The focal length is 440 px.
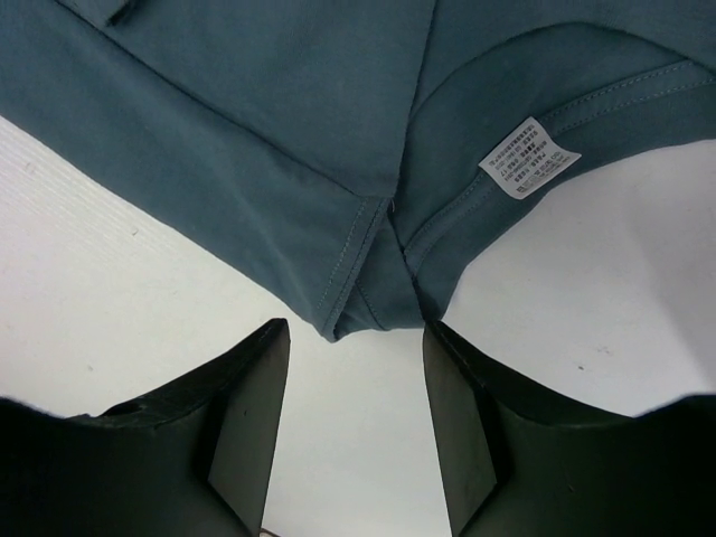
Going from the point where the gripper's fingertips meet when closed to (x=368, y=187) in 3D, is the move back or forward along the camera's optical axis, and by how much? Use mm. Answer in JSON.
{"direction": "forward", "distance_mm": 34}

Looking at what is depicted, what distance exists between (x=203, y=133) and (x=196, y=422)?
139mm

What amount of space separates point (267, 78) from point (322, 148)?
0.03 meters

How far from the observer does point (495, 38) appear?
0.494 ft

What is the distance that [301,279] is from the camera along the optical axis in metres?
0.21

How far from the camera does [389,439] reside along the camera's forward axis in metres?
0.30

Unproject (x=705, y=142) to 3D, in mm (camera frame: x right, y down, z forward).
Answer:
(134, -47, 166)

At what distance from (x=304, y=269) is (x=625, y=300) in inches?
6.18

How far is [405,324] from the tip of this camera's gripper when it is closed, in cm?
8.1

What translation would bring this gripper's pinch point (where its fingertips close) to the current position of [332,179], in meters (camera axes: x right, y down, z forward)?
(-0.009, -0.057, 0.034)

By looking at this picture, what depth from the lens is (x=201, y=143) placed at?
18.0cm

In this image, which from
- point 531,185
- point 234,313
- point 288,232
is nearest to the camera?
point 531,185

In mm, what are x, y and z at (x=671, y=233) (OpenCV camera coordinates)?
(139, -15, 191)

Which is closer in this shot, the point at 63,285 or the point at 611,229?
the point at 611,229

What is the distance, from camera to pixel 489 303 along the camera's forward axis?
0.737ft

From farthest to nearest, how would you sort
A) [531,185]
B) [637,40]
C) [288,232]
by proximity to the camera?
[288,232]
[531,185]
[637,40]

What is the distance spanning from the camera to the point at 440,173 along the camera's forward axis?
181mm

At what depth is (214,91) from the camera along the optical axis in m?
0.17

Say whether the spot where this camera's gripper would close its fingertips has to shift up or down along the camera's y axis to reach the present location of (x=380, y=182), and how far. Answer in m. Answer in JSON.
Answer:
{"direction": "up", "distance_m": 0.055}

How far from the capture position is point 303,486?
0.36 m

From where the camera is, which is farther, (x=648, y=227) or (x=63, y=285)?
(x=63, y=285)

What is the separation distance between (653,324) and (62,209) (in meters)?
0.30

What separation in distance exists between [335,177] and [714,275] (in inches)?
7.07

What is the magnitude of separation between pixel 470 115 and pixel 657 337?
6.24 inches

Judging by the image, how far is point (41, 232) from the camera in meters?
0.23

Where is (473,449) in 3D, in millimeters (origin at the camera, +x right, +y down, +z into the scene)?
(23, 35, 84)

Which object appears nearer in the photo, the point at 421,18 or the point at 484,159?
the point at 421,18
